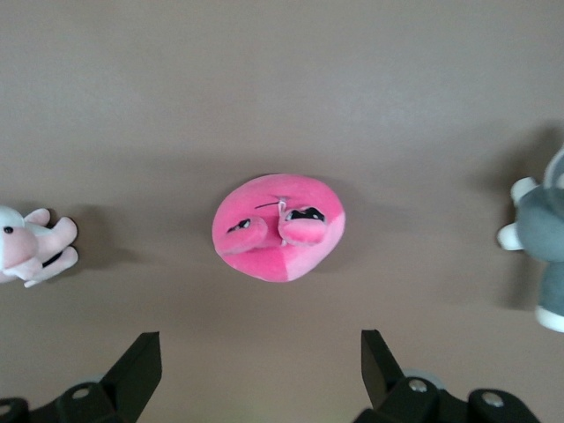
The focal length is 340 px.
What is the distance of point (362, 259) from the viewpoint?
0.563 meters

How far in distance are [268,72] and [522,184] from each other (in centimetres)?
40.6

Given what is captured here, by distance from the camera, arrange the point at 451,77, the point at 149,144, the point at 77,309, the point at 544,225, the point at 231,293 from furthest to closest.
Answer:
the point at 77,309 > the point at 231,293 > the point at 149,144 > the point at 451,77 > the point at 544,225

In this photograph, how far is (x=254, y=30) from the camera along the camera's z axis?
1.637 feet

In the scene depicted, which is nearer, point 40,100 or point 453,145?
point 453,145

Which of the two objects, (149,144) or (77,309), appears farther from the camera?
(77,309)

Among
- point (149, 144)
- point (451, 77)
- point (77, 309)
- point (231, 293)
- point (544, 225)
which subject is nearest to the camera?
point (544, 225)

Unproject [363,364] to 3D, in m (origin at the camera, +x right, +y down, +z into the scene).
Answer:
(0.035, 0.067, 0.150)

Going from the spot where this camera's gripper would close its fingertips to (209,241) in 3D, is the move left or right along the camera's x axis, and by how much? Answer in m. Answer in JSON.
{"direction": "left", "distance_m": 0.118}

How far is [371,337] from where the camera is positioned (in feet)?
0.486

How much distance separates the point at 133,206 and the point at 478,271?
58.5 cm

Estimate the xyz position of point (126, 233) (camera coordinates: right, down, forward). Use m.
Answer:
(-0.279, 0.036, 0.601)

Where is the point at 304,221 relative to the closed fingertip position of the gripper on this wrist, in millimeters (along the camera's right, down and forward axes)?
(33, -50, 209)

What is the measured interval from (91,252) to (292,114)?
43.9 cm

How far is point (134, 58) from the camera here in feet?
1.734

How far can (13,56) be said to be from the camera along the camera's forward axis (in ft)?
1.806

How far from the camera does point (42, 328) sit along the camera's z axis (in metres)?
0.672

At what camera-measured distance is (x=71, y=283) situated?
2.100ft

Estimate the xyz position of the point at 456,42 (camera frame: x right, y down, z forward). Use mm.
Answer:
(241, -238, 472)

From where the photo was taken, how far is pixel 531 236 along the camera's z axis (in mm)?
461

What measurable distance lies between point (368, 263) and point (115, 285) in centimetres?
46.0

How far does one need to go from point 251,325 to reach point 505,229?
0.445m

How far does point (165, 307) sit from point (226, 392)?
8.11 inches

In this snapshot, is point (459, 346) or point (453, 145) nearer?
point (453, 145)

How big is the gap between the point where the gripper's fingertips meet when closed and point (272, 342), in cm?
48.8

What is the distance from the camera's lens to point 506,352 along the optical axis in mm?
570

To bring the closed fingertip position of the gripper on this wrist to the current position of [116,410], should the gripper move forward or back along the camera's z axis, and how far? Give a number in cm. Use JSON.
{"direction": "back", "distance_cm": 5.3}
